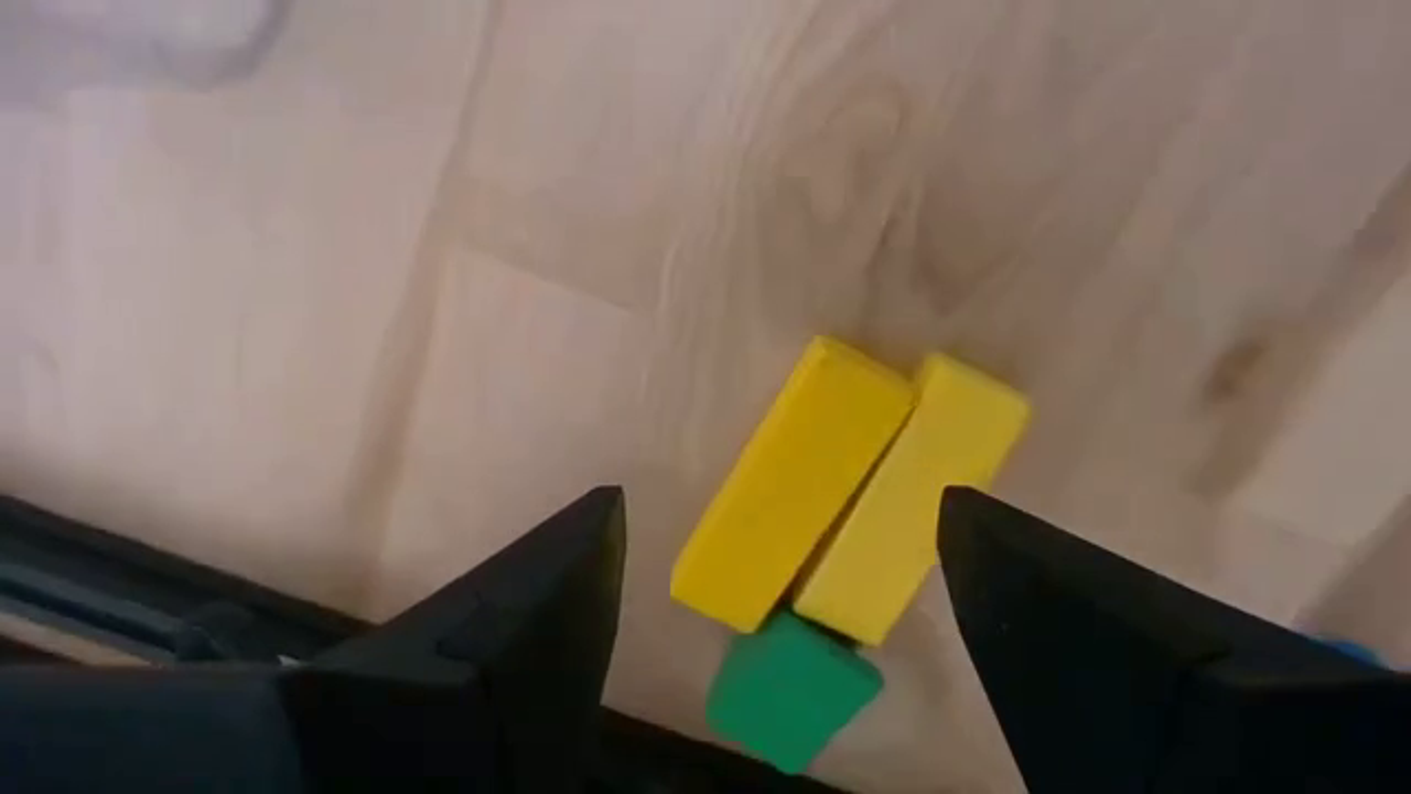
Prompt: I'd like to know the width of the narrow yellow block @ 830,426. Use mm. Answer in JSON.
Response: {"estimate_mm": 26}

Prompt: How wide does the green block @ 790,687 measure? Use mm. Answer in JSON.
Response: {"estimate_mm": 33}

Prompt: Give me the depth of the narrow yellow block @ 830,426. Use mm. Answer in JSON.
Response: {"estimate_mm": 155}

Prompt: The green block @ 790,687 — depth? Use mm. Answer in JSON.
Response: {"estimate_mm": 176}

